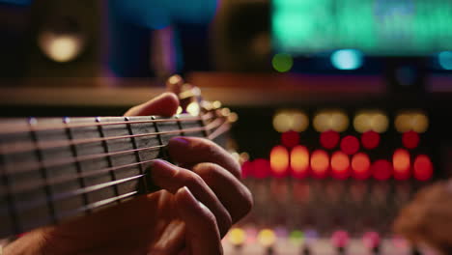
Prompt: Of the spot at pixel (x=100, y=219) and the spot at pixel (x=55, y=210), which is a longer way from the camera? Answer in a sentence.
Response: The spot at pixel (x=100, y=219) is further.

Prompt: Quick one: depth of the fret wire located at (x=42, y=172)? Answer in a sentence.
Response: Its depth is about 33 centimetres.

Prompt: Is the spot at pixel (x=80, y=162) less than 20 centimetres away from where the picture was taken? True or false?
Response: false

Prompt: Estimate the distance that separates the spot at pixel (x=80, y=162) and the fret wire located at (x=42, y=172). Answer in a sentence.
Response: It's about 2 centimetres.

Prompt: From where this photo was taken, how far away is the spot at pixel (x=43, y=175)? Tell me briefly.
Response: 33 centimetres, roughly.

